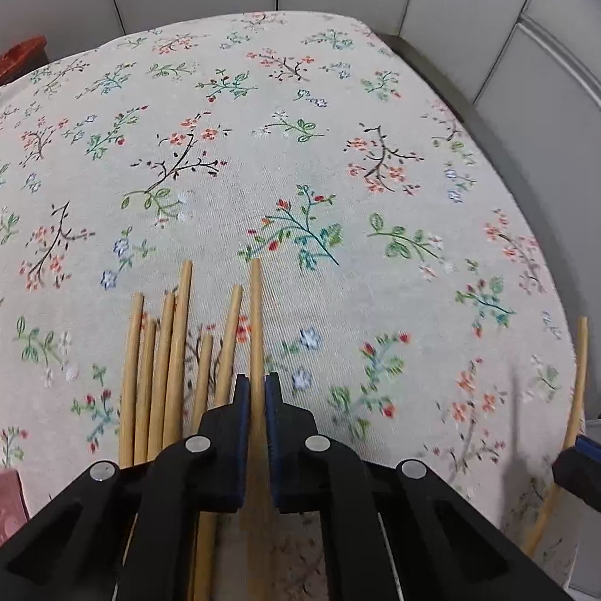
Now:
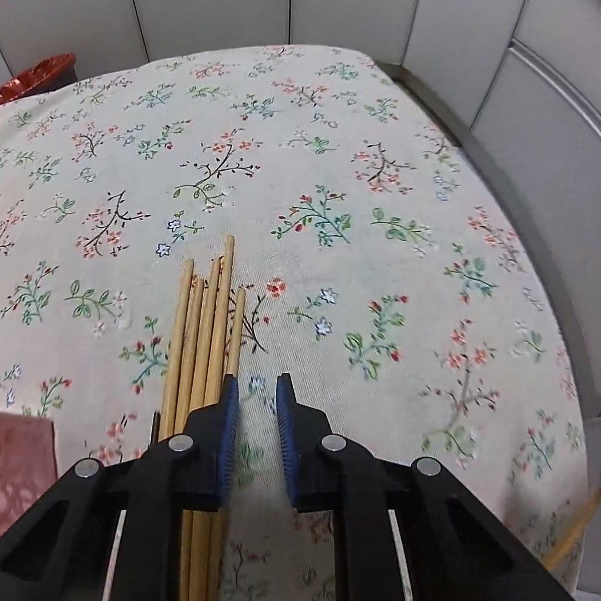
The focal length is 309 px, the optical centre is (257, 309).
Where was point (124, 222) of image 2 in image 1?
[67, 242]
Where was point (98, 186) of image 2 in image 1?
[43, 196]
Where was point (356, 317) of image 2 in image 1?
[344, 365]
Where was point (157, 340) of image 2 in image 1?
[107, 393]
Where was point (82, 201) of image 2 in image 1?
[26, 217]
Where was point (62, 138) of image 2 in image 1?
[13, 137]
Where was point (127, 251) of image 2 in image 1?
[71, 281]
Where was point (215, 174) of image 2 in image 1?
[171, 175]
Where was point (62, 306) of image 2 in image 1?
[10, 347]
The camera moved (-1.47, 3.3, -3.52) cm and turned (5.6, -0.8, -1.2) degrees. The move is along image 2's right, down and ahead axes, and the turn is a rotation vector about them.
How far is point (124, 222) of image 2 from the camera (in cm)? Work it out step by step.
In image 1: (67, 242)
Lens distortion: too large to triangulate
Estimated depth: about 18.5 cm
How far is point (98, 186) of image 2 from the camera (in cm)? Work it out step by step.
In image 1: (43, 196)
Lens distortion: too large to triangulate
Estimated depth: about 19.7 cm
